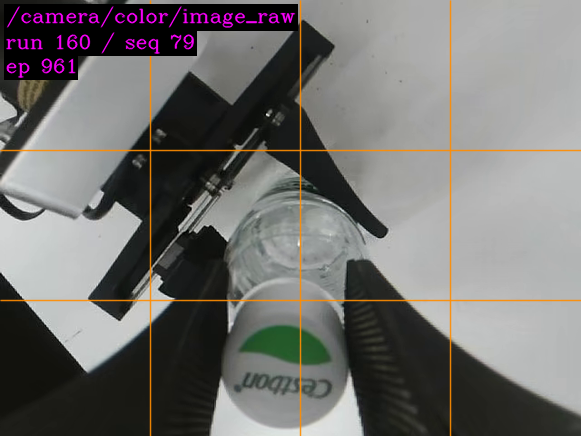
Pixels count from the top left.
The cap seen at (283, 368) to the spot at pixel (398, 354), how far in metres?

0.040 m

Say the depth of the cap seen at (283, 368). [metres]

0.107 m

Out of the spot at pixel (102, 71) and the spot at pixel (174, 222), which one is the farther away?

The spot at pixel (174, 222)

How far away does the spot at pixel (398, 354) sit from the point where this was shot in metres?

0.076 m

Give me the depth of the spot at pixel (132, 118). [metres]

0.131 m

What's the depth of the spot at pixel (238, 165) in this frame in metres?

0.215 m

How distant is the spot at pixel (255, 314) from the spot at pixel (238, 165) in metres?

0.117 m

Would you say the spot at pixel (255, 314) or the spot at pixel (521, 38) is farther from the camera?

The spot at pixel (521, 38)

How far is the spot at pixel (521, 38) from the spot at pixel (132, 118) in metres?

0.242 m

